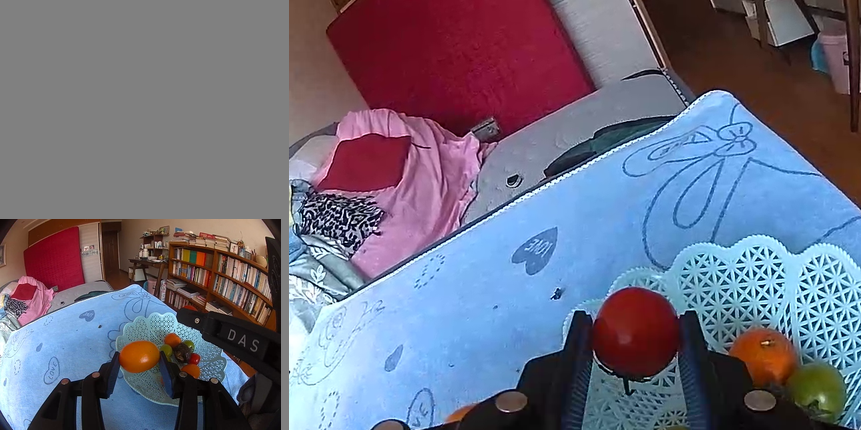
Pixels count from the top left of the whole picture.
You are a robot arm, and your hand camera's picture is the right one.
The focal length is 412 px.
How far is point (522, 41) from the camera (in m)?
2.766
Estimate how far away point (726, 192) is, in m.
0.373
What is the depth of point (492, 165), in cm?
202.3
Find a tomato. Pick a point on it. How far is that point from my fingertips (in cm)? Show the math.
Where the fingertips would meet: pixel (634, 336), depth: about 12.9 cm
Tomato: pixel (637, 334), depth: about 11.5 cm
Forward = object depth - fingertip depth = 11.5 - 12.9 = -1.4 cm
Right of the fingertips: about 0.1 cm
Down from the fingertips: about -0.5 cm
Straight-line distance = sqrt(forward^2 + right^2 + down^2) = sqrt((-1.4)^2 + 0.1^2 + (-0.5)^2) = 1.5 cm
